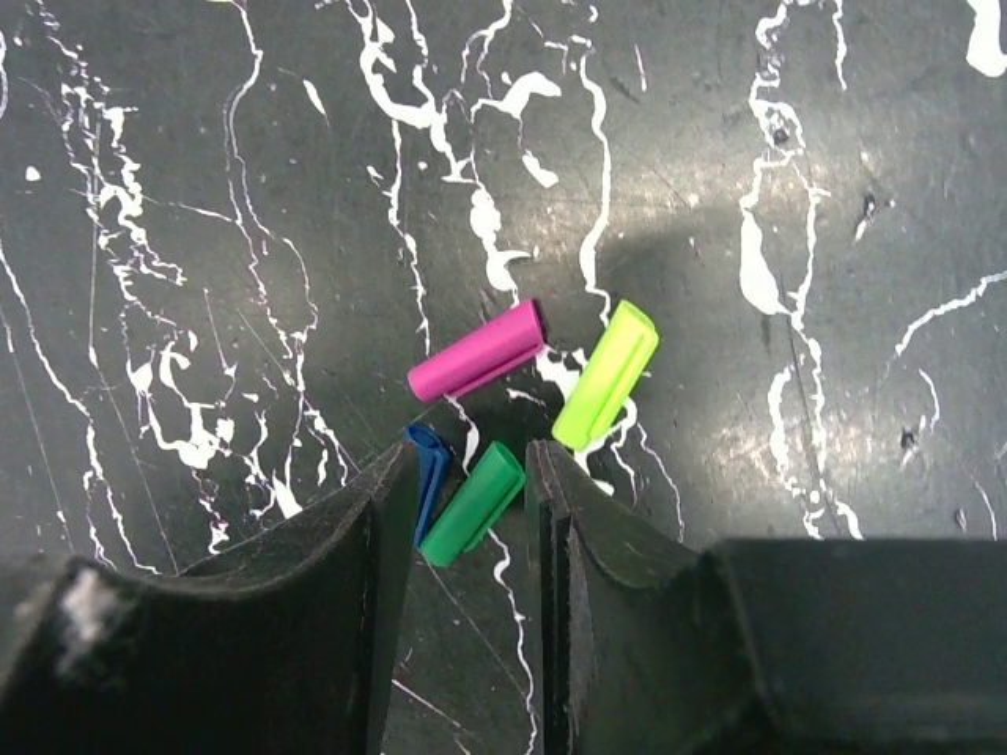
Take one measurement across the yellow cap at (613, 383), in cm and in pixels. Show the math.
Real span ≈ 1.4 cm
Edges: (584, 367), (630, 392)
Apparent span = √((630 − 584)² + (392 − 367)²) = 52 px
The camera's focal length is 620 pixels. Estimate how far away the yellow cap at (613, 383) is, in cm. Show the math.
Distance from the camera = focal length × real span / apparent span = 620 × 1.4 / 52 = 16.7 cm
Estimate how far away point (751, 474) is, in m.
0.172
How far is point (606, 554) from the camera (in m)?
0.078
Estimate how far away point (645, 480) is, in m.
0.178
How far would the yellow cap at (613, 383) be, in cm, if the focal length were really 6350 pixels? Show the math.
Distance from the camera = focal length × real span / apparent span = 6350 × 1.4 / 52 = 171.0 cm
